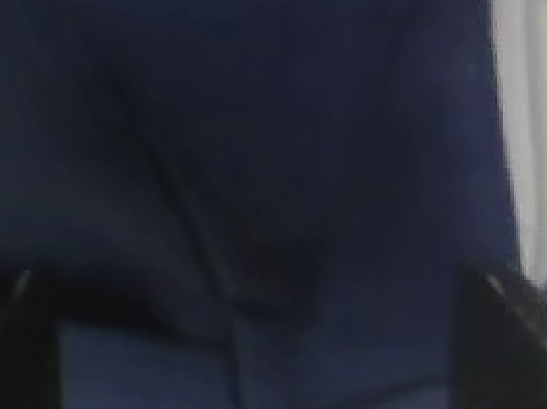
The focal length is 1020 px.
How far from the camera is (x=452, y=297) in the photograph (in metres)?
0.123

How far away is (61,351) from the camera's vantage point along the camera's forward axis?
0.399ft

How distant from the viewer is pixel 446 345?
12.6 cm

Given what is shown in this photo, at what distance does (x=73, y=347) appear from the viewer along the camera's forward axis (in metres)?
0.122

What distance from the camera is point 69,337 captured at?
12.1 cm

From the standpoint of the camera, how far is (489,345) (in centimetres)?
10.8

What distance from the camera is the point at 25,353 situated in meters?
0.104

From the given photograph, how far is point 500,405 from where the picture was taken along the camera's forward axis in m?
0.105
